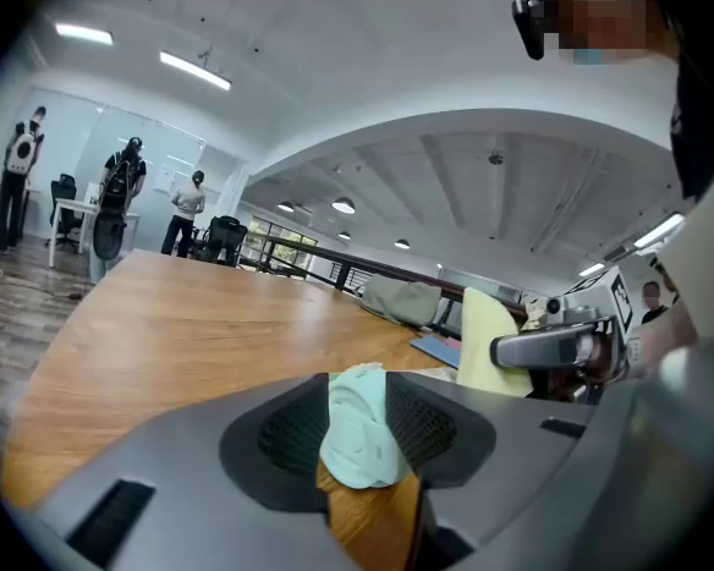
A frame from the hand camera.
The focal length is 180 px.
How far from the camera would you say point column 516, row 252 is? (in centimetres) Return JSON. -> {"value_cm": 472.5}
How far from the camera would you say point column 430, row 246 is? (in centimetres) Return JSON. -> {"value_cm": 589.1}
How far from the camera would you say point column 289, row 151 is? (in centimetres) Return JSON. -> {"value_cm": 225.4}
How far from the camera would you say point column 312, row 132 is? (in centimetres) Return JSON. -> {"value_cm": 197.1}
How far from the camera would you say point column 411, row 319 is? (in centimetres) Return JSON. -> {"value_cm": 69.2}
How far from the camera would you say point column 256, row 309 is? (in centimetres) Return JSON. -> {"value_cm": 39.1}
